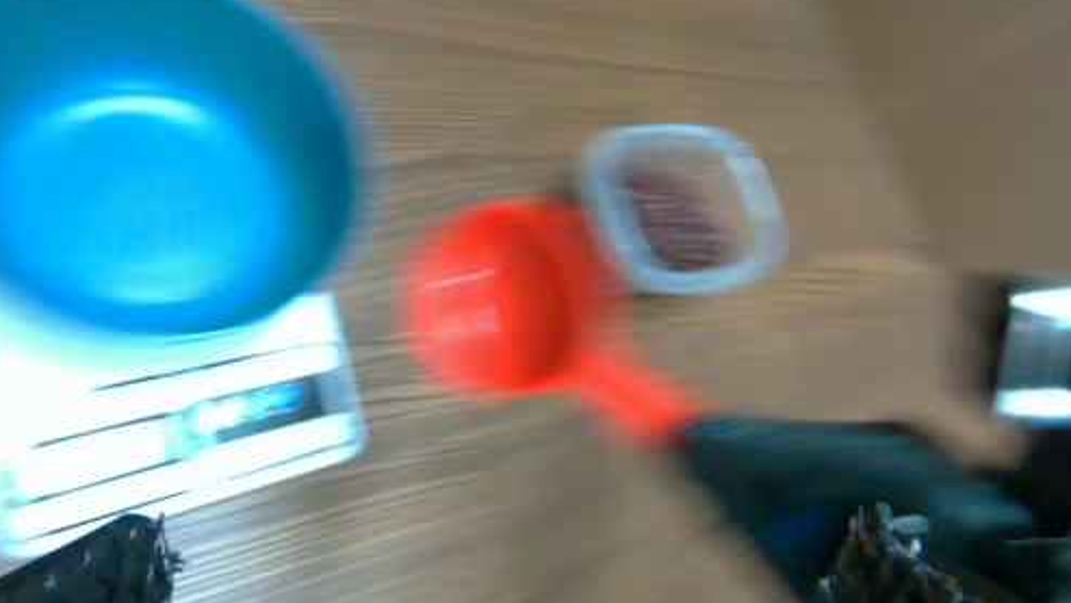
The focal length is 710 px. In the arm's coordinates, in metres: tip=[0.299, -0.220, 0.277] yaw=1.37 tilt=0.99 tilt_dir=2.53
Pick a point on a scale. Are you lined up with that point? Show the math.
Scale: pixel (118, 424)
Going straight down, the gripper lands at: (181, 595)
Offset right in the picture: about -0.042 m
Offset up in the picture: about 0.069 m
Picture right, in the arm's axes = (cos(yaw), sin(yaw)) = (cos(1.37), sin(1.37)) = (0.199, 0.980)
Picture up, in the arm's axes = (-sin(yaw), cos(yaw)) = (-0.980, 0.199)
Move = offset right * picture right + offset up * picture up = -0.042 * (0.199, 0.980) + 0.069 * (-0.980, 0.199) = (-0.076, -0.027) m
Goal = tip + move = (0.299, -0.220) + (-0.076, -0.027) = (0.223, -0.247) m
Distance to move = sqrt((-0.076)^2 + (-0.027)^2) = 0.081 m
Lined up (within 0.02 m)? 0.081 >= 0.02, so no
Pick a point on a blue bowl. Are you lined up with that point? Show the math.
Blue bowl: pixel (128, 131)
Going straight down, the gripper lands at: (181, 595)
Offset right in the picture: about -0.068 m
Offset up in the picture: about 0.202 m
Picture right, in the arm's axes = (cos(yaw), sin(yaw)) = (cos(1.37), sin(1.37)) = (0.199, 0.980)
Picture up, in the arm's axes = (-sin(yaw), cos(yaw)) = (-0.980, 0.199)
Move = offset right * picture right + offset up * picture up = -0.068 * (0.199, 0.980) + 0.202 * (-0.980, 0.199) = (-0.211, -0.026) m
Goal = tip + move = (0.299, -0.220) + (-0.211, -0.026) = (0.088, -0.246) m
Distance to move = sqrt((-0.211)^2 + (-0.026)^2) = 0.213 m
Lined up (within 0.02 m)? 0.213 >= 0.02, so no
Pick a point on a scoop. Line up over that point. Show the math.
Scoop: pixel (508, 287)
Going straight down, the gripper lands at: (181, 595)
Offset right in the picture: about 0.061 m
Offset up in the picture: about 0.098 m
Picture right, in the arm's axes = (cos(yaw), sin(yaw)) = (cos(1.37), sin(1.37)) = (0.199, 0.980)
Picture up, in the arm's axes = (-sin(yaw), cos(yaw)) = (-0.980, 0.199)
Move = offset right * picture right + offset up * picture up = 0.061 * (0.199, 0.980) + 0.098 * (-0.980, 0.199) = (-0.084, 0.079) m
Goal = tip + move = (0.299, -0.220) + (-0.084, 0.079) = (0.215, -0.141) m
Distance to move = sqrt((-0.084)^2 + 0.079^2) = 0.115 m
Lined up before moving (within 0.02 m)? 0.115 >= 0.02, so no
